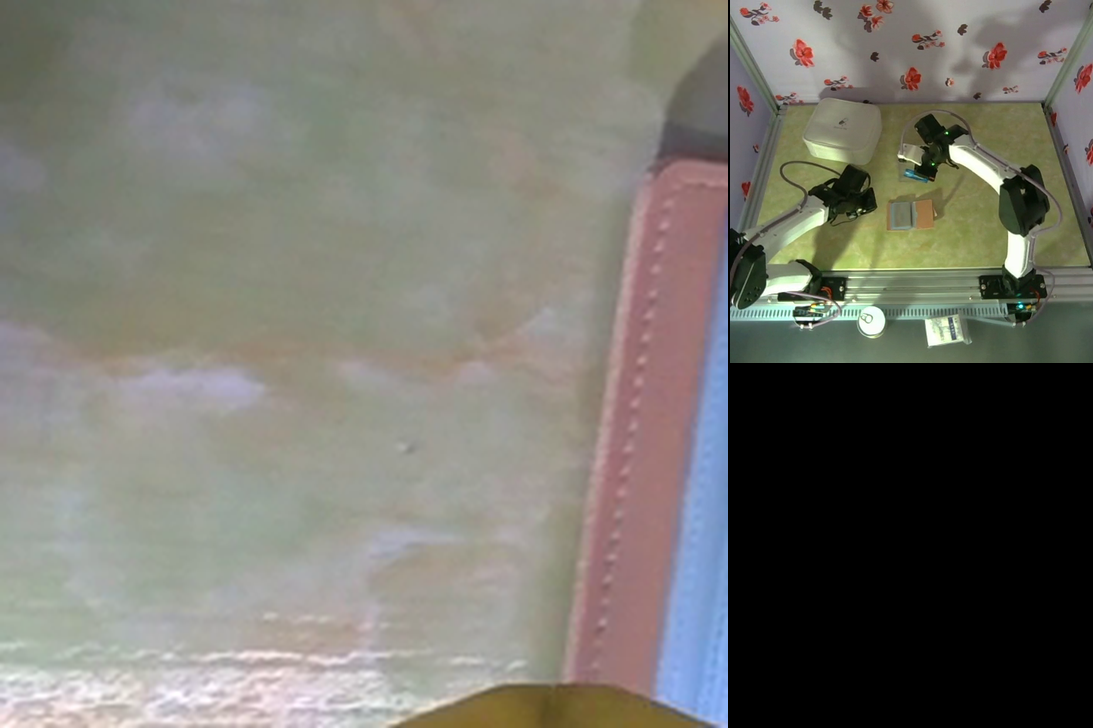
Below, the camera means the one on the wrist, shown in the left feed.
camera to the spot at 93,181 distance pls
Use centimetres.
approx. 15.1 centimetres
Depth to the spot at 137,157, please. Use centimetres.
approx. 15.2 centimetres
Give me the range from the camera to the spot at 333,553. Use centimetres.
approx. 17.0 centimetres
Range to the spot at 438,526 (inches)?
approx. 6.8 inches
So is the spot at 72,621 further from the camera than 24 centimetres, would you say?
no
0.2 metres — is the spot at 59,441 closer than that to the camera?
yes
